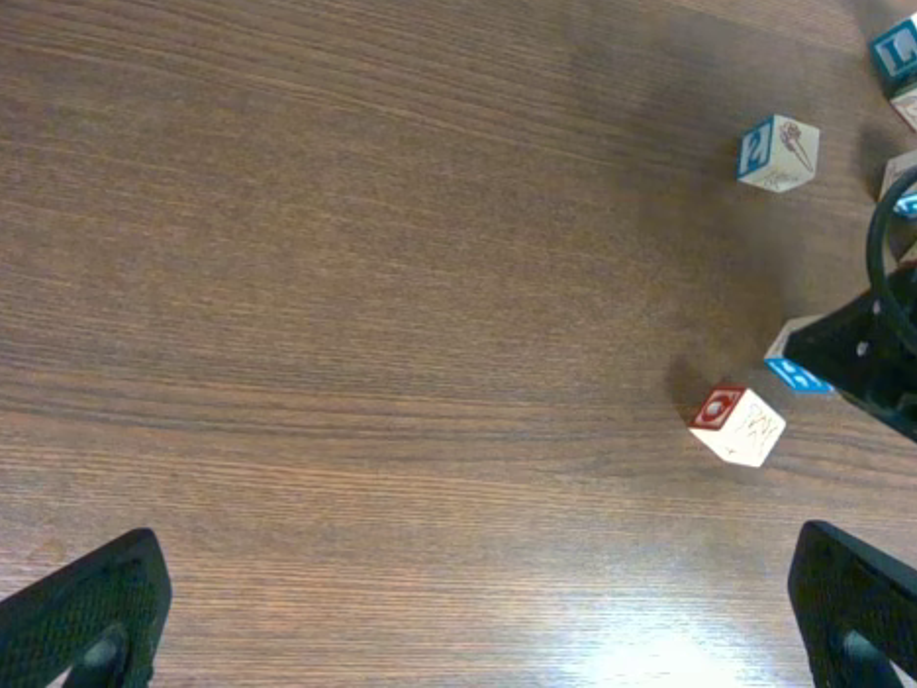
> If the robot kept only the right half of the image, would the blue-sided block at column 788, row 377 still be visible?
Yes.
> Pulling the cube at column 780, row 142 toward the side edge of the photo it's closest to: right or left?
Right.
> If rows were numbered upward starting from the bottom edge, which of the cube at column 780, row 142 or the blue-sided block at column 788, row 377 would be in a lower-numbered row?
The blue-sided block.
